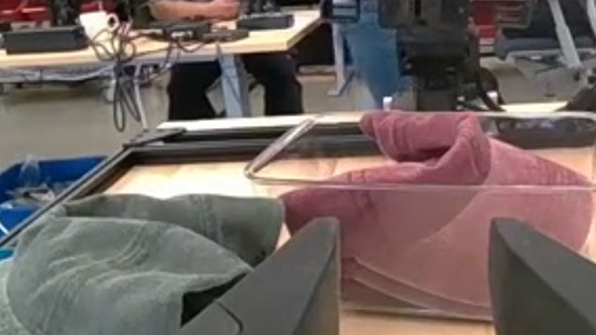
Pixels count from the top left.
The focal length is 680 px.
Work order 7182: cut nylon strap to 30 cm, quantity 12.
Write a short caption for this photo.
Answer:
A gripper reaches toward a workbench holding crumpled cloths and a clear container.
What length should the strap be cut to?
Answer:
30 cm
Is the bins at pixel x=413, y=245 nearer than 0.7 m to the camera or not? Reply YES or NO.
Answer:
YES
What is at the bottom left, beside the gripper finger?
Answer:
It is a crumpled grey-green cloth.
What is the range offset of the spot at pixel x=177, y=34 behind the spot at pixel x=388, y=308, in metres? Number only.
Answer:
2.031
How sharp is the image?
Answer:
Somewhat soft and low-resolution.
